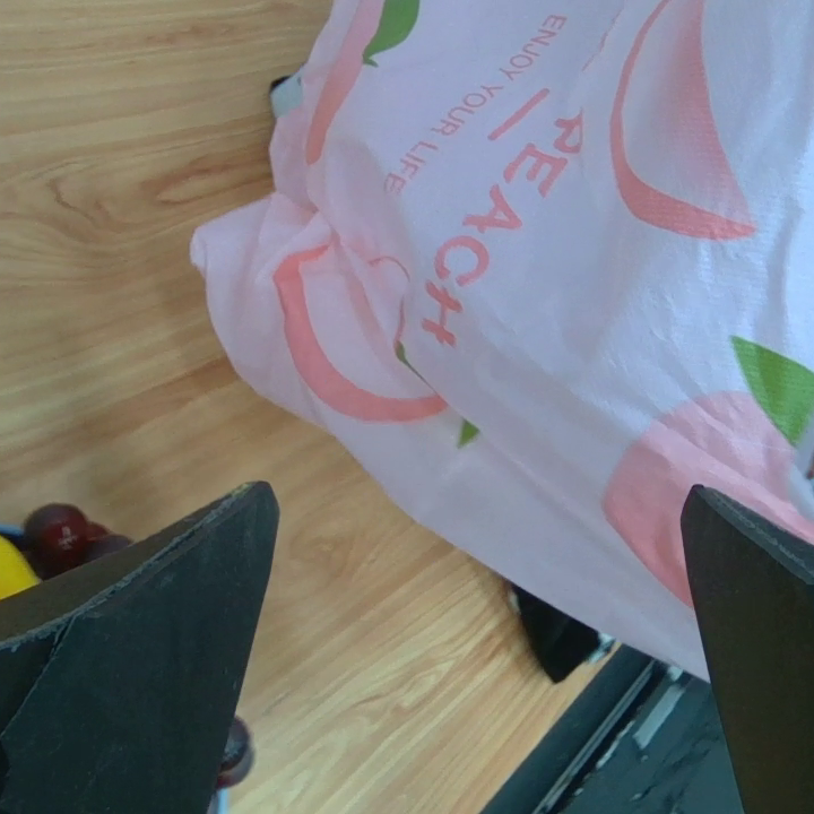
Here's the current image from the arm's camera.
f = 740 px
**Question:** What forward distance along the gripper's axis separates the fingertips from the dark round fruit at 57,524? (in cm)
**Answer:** roughly 4.6 centimetres

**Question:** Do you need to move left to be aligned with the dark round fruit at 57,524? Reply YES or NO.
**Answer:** YES

